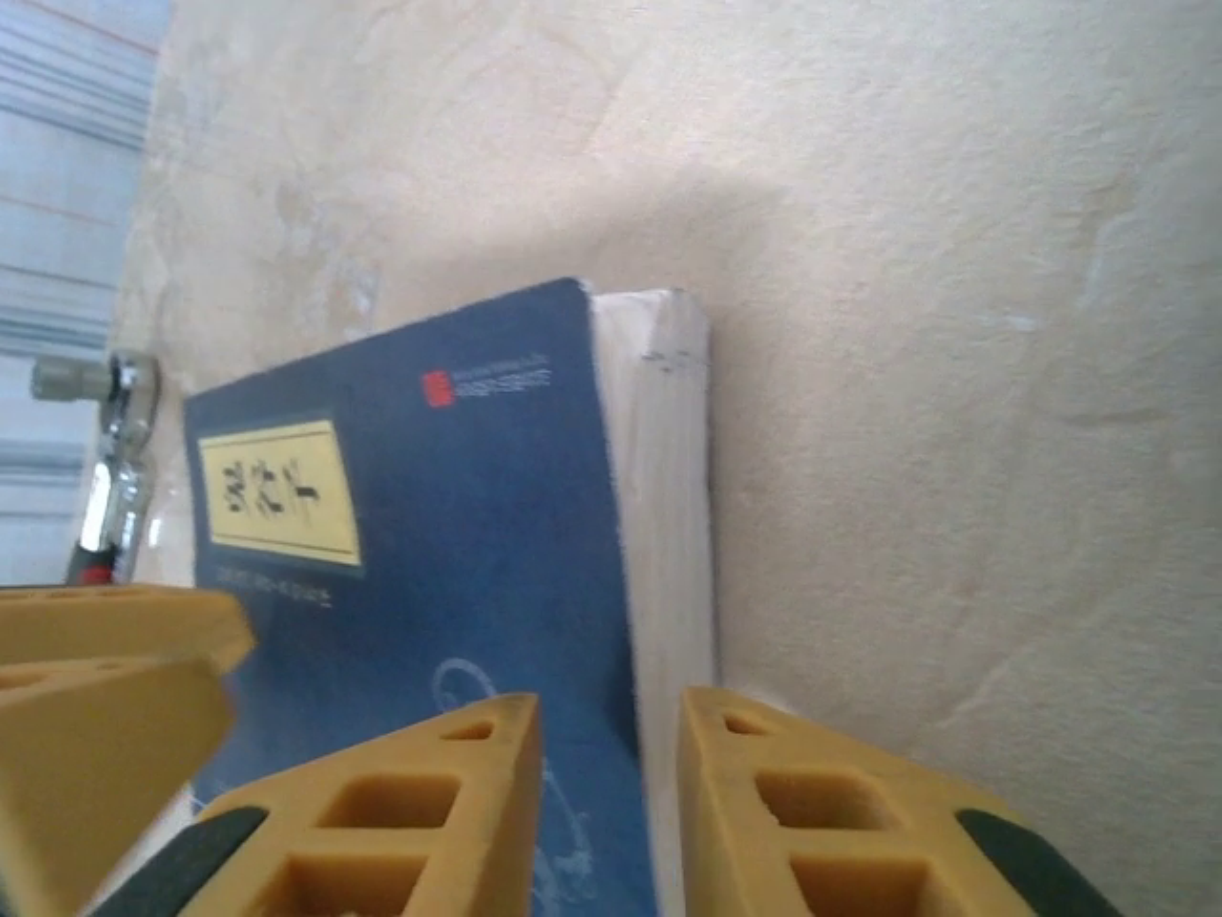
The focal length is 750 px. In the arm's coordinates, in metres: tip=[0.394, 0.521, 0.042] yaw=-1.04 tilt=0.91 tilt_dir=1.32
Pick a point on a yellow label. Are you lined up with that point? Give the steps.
Yellow label: at (273, 482)
Where the gripper would land if it went straight down: (629, 720)
Gap right in the picture ≈ -0.107 m
Gap up in the picture ≈ 0.037 m
Picture right, in the arm's axes = (cos(yaw), sin(yaw)) = (cos(-1.04), sin(-1.04)) = (0.506, -0.862)
Picture up, in the arm's axes = (-sin(yaw), cos(yaw)) = (0.862, 0.506)
Move = gap right × picture right + gap up × picture up = -0.107 × (0.506, -0.862) + 0.037 × (0.862, 0.506) = (-0.022, 0.111) m
Goal = tip + move = (0.394, 0.521) + (-0.022, 0.111) = (0.372, 0.632) m
Length of the move = √((-0.022)² + 0.111²) = 0.113 m
Lined up (within 0.02 m)? 0.113 ≥ 0.02, so no
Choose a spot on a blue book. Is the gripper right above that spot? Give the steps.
Blue book: at (417, 526)
Where the gripper would land if it went straight down: (629, 720)
Gap right in the picture ≈ -0.045 m
Gap up in the picture ≈ 0.025 m
Picture right, in the arm's axes = (cos(yaw), sin(yaw)) = (cos(-1.04), sin(-1.04)) = (0.506, -0.862)
Picture up, in the arm's axes = (-sin(yaw), cos(yaw)) = (0.862, 0.506)
Move = gap right × picture right + gap up × picture up = -0.045 × (0.506, -0.862) + 0.025 × (0.862, 0.506) = (-0.001, 0.051) m
Goal = tip + move = (0.394, 0.521) + (-0.001, 0.051) = (0.393, 0.572) m
Length of the move = √((-0.001)² + 0.051²) = 0.051 m
Lined up (within 0.02 m)? 0.051 ≥ 0.02, so no
